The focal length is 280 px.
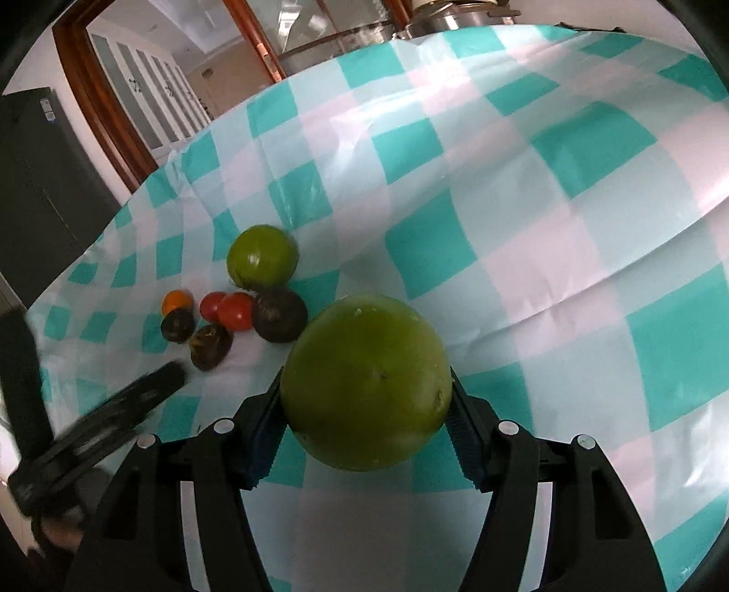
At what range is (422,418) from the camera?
0.262 feet

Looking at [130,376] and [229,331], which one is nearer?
[229,331]

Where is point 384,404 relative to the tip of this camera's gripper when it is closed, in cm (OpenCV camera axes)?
(0.4, -0.7, -5.3)

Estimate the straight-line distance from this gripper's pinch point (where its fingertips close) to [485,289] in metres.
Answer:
0.075

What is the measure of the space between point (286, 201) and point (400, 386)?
9.17 inches

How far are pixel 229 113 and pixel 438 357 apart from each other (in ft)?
1.113

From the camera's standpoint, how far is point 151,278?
1.043 ft

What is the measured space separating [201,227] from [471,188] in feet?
1.051

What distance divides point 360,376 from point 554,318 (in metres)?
0.099

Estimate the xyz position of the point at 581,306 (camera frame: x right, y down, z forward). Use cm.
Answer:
(10.0, 0.2, 10.3)

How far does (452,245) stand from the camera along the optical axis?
0.488 ft

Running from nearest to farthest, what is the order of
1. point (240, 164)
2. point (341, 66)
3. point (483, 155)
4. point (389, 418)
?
point (389, 418) < point (483, 155) < point (341, 66) < point (240, 164)

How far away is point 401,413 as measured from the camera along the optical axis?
77 mm

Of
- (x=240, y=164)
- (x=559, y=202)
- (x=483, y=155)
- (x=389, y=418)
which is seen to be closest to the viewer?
(x=389, y=418)

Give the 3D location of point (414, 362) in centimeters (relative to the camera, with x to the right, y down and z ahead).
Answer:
(1.5, 1.8, 8.2)

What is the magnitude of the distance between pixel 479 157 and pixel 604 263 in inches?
4.36

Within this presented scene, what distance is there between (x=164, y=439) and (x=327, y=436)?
199 millimetres

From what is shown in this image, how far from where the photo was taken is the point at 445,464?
10.6 centimetres

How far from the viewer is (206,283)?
295 millimetres

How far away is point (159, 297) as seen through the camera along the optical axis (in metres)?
0.308

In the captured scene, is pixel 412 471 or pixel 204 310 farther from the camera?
pixel 204 310

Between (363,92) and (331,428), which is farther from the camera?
(363,92)

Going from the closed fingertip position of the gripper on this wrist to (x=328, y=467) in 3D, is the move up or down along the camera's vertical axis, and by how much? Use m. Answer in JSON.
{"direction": "down", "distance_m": 0.047}

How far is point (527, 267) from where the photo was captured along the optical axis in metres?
0.119

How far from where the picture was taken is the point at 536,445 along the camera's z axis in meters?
0.062

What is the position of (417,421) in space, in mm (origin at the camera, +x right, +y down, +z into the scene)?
(16, 36, 79)

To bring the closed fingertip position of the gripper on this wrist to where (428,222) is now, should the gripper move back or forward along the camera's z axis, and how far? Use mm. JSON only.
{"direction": "forward", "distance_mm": 37}
